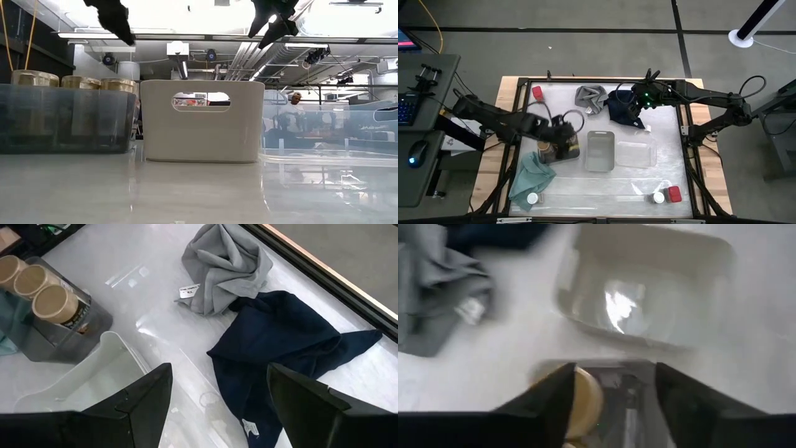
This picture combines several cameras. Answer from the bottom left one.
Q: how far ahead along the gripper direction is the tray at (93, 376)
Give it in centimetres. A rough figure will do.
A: Around 23 cm.
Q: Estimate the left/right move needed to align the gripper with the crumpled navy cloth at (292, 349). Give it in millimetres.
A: 118 mm to the right.
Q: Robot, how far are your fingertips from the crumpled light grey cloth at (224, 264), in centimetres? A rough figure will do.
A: Around 27 cm.
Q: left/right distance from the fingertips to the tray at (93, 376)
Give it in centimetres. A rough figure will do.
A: 22 cm to the left.
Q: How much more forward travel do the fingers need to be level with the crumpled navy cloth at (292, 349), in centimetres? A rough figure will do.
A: Around 17 cm.
